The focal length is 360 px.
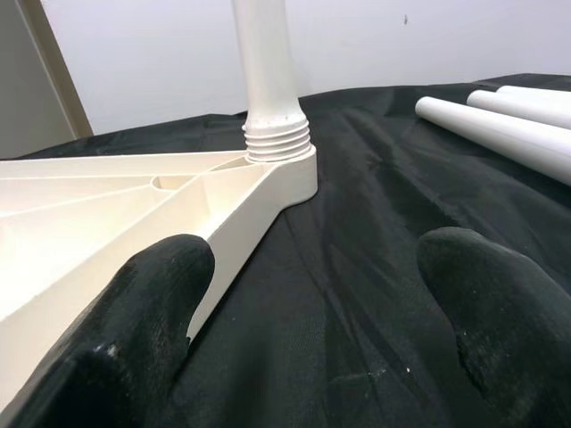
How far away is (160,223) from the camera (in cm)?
21.4

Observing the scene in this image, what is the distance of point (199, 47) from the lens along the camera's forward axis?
0.518 meters

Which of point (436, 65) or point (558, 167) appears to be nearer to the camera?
point (558, 167)

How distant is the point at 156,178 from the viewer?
0.283 m

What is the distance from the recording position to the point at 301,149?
0.809ft

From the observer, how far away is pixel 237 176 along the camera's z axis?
247 mm

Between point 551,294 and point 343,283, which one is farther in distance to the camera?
point 343,283

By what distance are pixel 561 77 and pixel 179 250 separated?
0.625 meters

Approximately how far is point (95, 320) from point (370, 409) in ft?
0.305

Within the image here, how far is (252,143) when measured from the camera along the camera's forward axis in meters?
0.246

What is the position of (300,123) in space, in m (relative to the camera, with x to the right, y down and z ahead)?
(0.011, -0.058, 0.242)

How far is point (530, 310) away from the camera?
2.44 inches

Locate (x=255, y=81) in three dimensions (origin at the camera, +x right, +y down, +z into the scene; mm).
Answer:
(-18, -82, 231)

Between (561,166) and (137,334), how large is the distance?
26.1 cm

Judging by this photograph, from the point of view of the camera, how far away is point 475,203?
0.221 metres

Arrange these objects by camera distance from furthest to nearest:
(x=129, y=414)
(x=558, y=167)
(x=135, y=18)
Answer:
(x=135, y=18)
(x=558, y=167)
(x=129, y=414)

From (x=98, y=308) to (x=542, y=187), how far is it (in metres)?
0.258

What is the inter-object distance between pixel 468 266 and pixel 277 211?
169mm

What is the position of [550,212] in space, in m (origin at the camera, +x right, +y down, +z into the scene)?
(0.149, 0.002, 0.199)

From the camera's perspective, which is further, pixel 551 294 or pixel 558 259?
pixel 558 259

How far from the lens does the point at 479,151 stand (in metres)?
0.301

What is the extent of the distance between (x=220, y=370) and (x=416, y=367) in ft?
0.237

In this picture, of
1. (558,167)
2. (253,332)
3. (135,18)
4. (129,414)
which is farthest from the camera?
(135,18)
